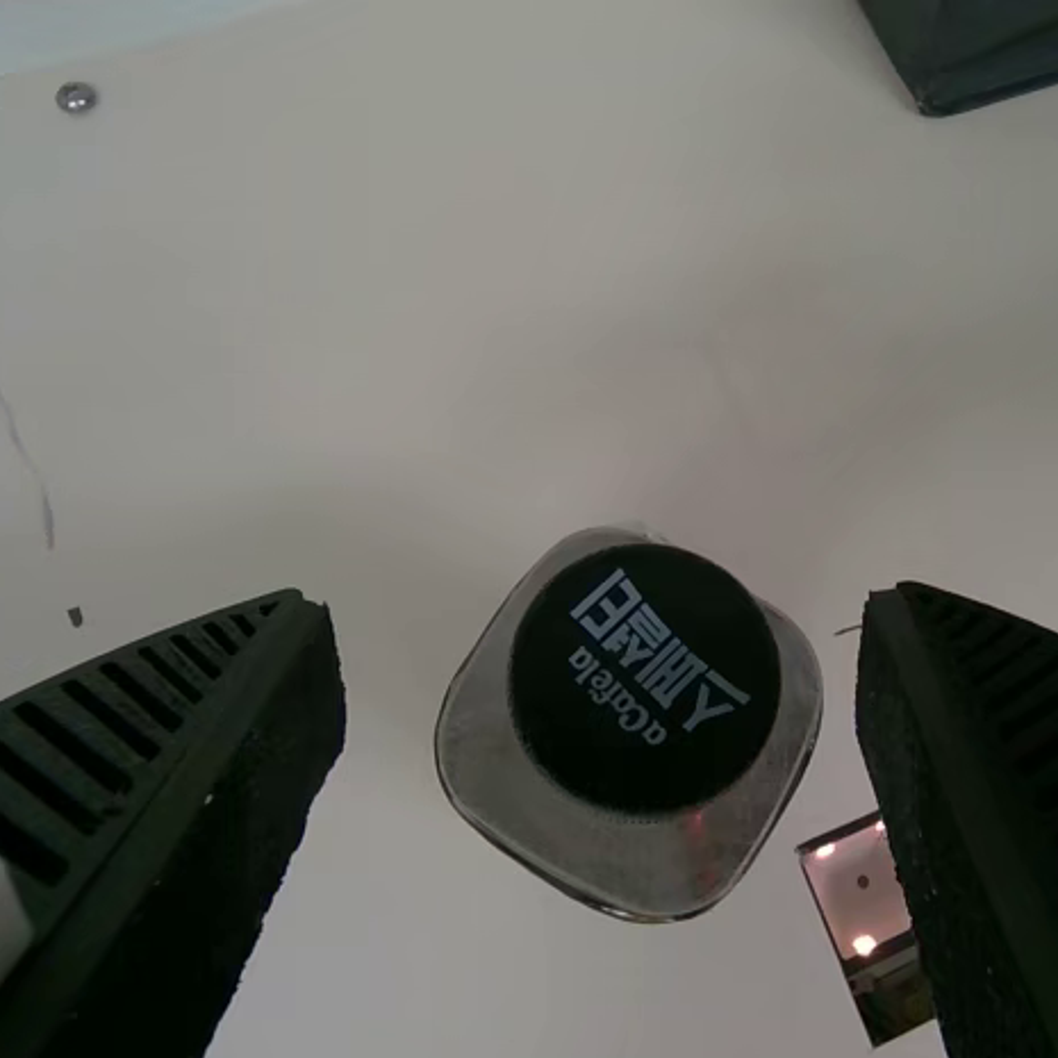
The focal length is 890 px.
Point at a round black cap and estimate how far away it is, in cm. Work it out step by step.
Location: (647, 670)
Edges: (510, 679), (779, 679)
Span in pixels = 779 - 510 = 269 px
Real span ~ 3.8 cm
Distance = focal length * real span / span in pixels = 890 * 3.8 / 269 = 12.6 cm
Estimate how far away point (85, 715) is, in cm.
8.9
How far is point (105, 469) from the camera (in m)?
0.298
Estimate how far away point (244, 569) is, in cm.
29.1
